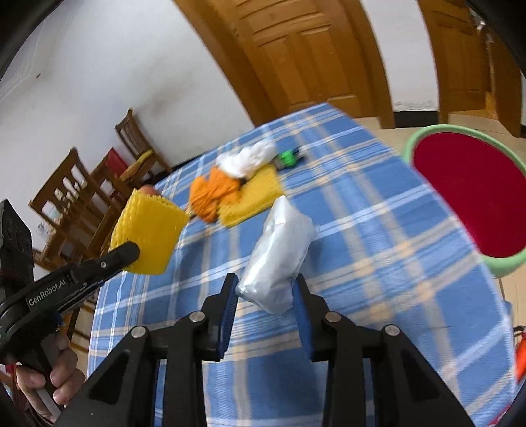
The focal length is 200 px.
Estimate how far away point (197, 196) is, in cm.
24.2
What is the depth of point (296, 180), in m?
0.233
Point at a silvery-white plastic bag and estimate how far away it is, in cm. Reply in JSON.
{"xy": [278, 255], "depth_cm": 11.4}
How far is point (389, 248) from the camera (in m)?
0.138
